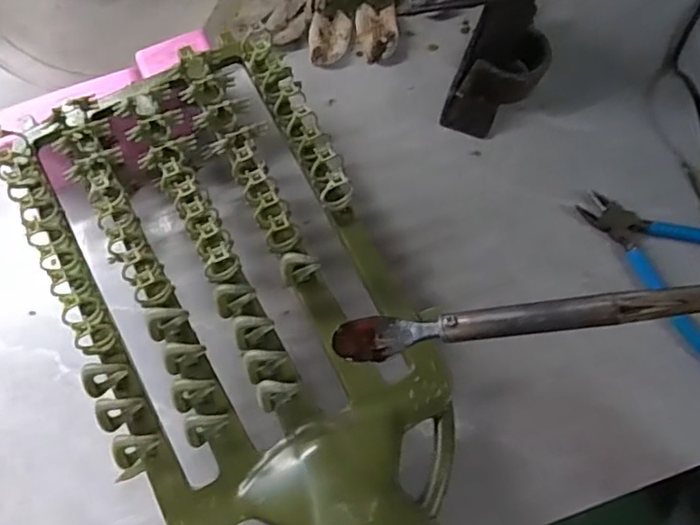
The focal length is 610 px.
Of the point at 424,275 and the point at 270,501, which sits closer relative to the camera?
the point at 270,501

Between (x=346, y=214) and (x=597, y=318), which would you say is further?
(x=346, y=214)

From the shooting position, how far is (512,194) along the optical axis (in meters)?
0.480

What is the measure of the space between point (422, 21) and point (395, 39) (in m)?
0.046

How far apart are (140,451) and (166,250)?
15.1 cm

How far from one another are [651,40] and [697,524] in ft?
2.370

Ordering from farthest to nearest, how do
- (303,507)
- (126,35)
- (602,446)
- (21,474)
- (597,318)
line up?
1. (126,35)
2. (602,446)
3. (21,474)
4. (303,507)
5. (597,318)

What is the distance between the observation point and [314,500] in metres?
0.318

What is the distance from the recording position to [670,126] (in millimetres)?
510

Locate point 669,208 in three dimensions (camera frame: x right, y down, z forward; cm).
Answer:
(24.3, -4.2, 50.2)

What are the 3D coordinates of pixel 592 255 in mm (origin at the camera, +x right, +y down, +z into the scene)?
(171, -6, 461)

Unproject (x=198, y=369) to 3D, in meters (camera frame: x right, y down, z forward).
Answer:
(-0.090, 0.063, 0.351)

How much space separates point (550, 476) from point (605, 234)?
0.177 metres

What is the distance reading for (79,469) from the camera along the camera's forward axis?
0.375 m

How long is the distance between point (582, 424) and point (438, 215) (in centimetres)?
17.1

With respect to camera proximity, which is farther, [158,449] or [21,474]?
[21,474]

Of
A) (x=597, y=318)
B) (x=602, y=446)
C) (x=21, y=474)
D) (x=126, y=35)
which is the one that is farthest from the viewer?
(x=126, y=35)

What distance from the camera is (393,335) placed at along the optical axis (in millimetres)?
327

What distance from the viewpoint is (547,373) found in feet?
1.378

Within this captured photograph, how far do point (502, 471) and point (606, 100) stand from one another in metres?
0.327

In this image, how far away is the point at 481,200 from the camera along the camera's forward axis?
0.475 meters

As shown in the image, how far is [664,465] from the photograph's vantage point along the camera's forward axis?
1.314ft

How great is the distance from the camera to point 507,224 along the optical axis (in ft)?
1.523
